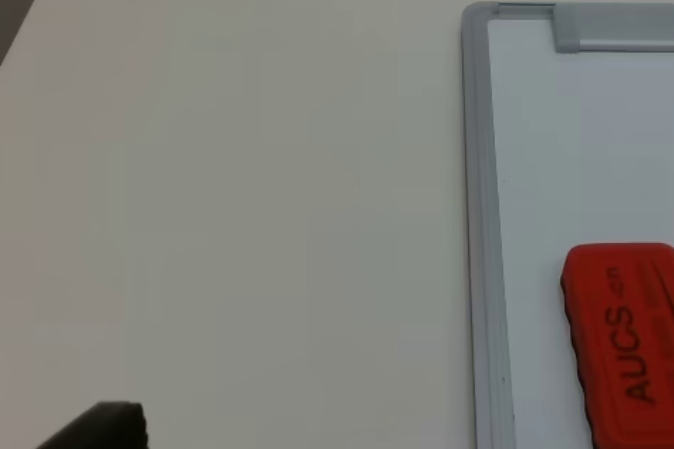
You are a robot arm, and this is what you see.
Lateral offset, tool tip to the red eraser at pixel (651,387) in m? Centering the tool tip on the red eraser at pixel (651,387) calls for a sideways translation of 0.103 metres right.
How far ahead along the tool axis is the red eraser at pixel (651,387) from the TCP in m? In the gripper's forward direction, the gap from the tips to the red eraser at pixel (651,387) measures 0.209 metres.
